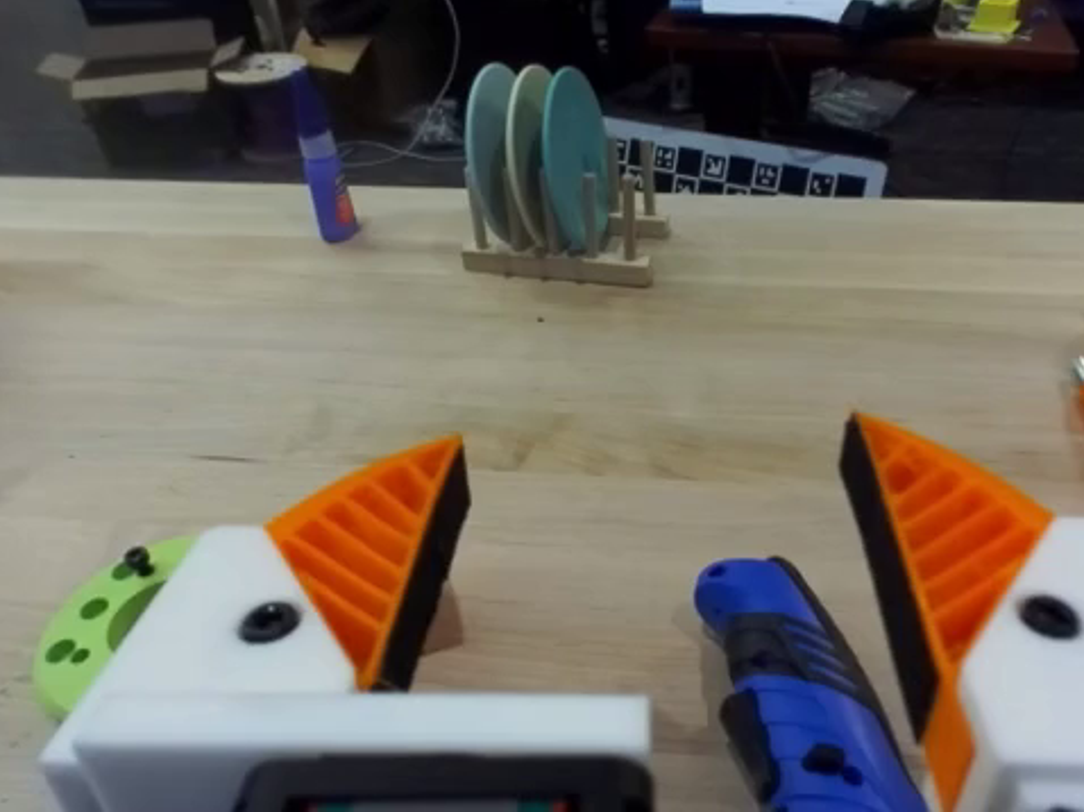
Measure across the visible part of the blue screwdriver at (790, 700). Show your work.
True size ~ 5.0 cm
Edges: (726, 730), (860, 669)
Apparent size = sqrt((860 - 726)**2 + (730 - 669)**2) = 147 px
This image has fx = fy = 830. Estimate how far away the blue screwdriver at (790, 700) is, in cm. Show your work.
Distance = focal length * true size / apparent size = 830 * 5.0 / 147 = 28.2 cm
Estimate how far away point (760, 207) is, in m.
0.629
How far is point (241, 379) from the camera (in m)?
0.470
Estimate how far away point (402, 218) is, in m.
0.622
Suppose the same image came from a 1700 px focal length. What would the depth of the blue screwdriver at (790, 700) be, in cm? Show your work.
Distance = focal length * true size / apparent size = 1700 * 5.0 / 147 = 57.8 cm
